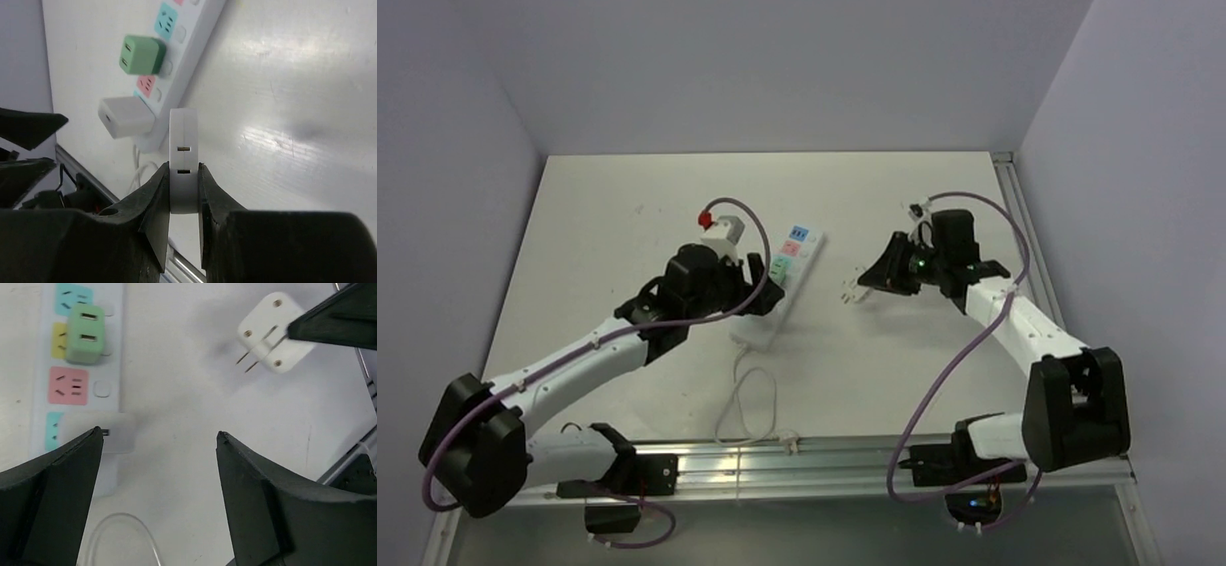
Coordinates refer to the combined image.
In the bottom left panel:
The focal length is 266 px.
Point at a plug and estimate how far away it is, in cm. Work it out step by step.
Location: (271, 342)
Edge pixels: (248, 315), (296, 363)
Size in pixels = √((296 - 248)² + (363 - 315)²) = 68 px
Real size ≈ 6.6 cm
Distance = focal length × real size / size in pixels = 266 × 6.6 / 68 = 25.8 cm
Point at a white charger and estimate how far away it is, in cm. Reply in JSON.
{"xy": [120, 432], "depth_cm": 20.7}
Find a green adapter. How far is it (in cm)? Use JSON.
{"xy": [86, 334], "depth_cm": 21.8}
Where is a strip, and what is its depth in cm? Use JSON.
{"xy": [111, 328], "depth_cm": 27.0}
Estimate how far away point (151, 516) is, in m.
0.297
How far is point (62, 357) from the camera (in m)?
0.245
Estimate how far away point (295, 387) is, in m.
0.439
